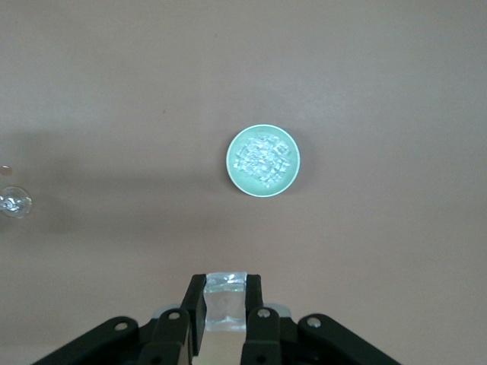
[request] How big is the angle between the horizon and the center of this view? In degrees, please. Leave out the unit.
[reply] 80
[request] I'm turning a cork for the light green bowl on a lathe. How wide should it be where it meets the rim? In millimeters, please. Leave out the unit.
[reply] 127
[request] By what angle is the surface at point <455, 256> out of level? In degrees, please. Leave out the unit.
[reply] 0
